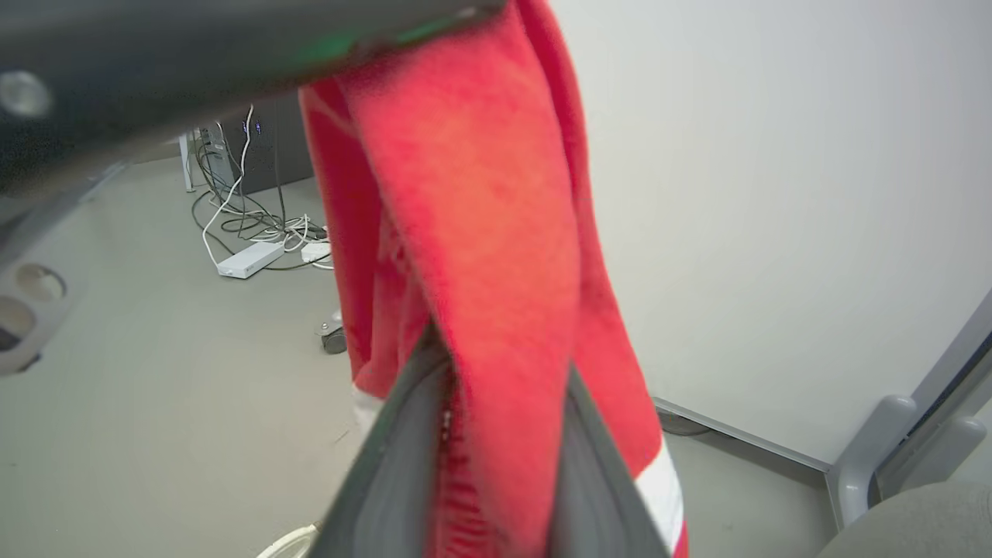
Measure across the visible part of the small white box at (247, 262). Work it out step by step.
Actual size ~ 19.5 cm
Endpoints: (224, 275), (281, 244)
Apparent size = sqrt((281 - 224)**2 + (275 - 244)**2) = 65 px
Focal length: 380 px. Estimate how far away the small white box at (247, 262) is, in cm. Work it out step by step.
Distance from the camera = focal length * actual size / apparent size = 380 * 19.5 / 65 = 114.0 cm
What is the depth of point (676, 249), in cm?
56.3
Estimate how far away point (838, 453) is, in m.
0.56
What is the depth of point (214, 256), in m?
1.21
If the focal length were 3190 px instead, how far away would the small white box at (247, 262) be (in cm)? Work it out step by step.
Distance from the camera = focal length * actual size / apparent size = 3190 * 19.5 / 65 = 957.0 cm
